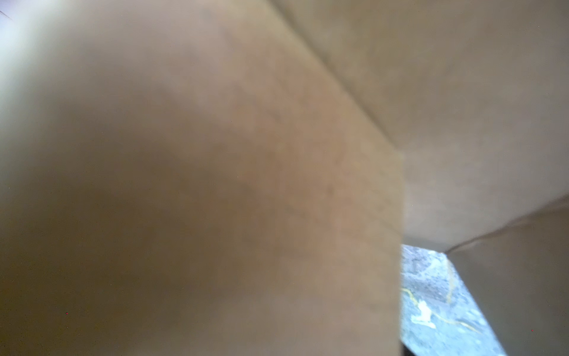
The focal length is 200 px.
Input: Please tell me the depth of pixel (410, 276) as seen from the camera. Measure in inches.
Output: 5.2 inches
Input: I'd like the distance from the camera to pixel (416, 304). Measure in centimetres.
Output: 12.7 centimetres
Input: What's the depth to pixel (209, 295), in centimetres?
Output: 4.0 centimetres
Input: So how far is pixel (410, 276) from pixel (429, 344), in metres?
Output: 0.034 metres
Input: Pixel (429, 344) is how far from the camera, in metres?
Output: 0.120 metres
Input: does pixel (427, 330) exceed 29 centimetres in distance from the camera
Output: nope
